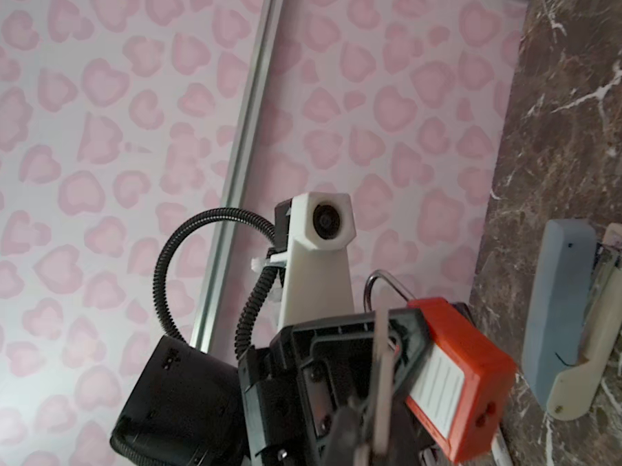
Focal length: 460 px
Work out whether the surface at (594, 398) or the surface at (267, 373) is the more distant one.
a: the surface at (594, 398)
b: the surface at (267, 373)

a

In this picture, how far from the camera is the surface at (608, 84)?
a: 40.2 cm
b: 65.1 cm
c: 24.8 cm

a

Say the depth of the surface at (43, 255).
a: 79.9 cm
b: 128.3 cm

a

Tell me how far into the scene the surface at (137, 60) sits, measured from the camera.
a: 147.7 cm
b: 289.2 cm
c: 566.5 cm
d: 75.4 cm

d

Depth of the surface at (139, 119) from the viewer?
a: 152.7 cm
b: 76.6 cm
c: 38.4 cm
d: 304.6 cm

b

